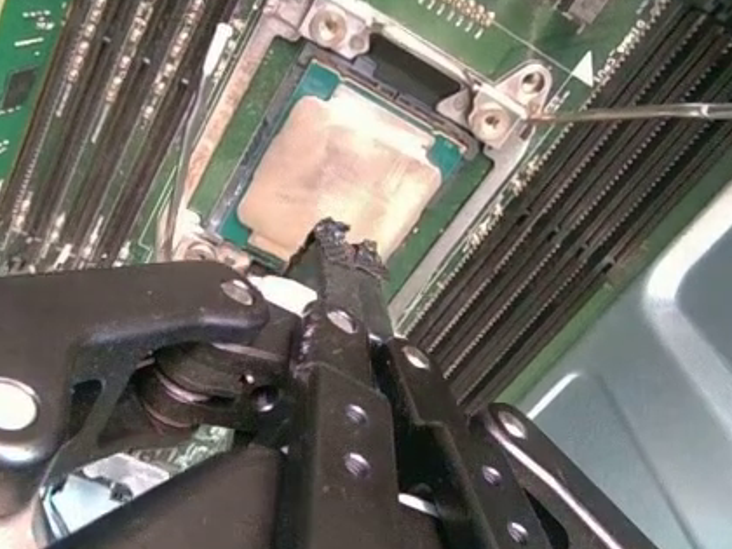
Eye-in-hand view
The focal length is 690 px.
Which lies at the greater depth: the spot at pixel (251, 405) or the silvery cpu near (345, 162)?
the silvery cpu near (345, 162)
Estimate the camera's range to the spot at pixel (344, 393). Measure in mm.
94 millimeters
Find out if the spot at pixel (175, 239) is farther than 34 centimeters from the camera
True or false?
false
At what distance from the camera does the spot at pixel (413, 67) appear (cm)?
17.4 centimeters
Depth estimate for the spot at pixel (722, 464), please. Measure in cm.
16.1 centimeters
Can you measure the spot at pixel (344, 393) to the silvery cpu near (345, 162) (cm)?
9.4 centimeters
